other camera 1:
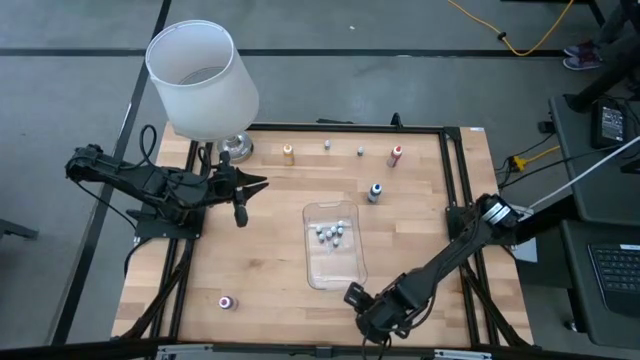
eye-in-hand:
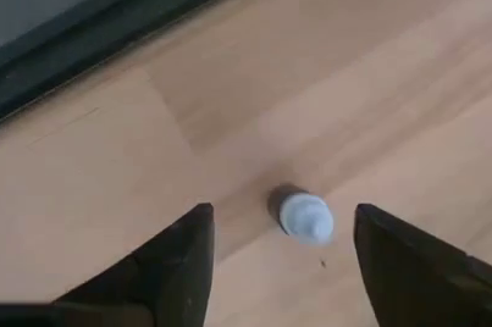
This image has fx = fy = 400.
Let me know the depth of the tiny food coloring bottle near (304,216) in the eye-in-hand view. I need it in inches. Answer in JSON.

{"result_in": 5.9}

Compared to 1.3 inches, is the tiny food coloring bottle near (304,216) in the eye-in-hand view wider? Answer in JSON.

{"result": false}

